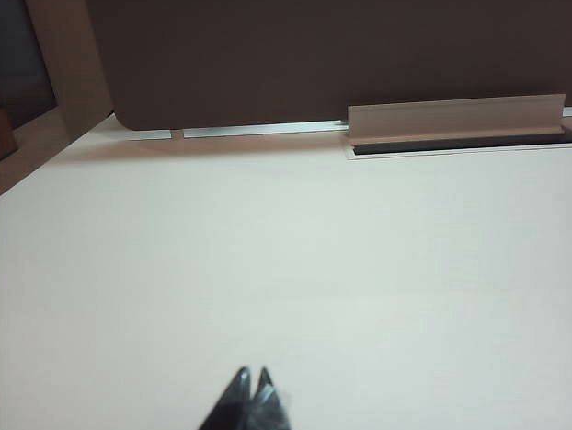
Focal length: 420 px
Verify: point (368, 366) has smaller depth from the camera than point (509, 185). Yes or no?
Yes.

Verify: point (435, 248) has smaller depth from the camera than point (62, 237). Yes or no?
Yes.

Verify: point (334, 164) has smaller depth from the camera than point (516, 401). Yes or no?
No.

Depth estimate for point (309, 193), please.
0.557 meters.

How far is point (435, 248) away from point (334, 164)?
0.262 meters.

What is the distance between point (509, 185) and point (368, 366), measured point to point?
0.364 meters.

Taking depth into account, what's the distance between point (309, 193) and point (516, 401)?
0.350 meters.

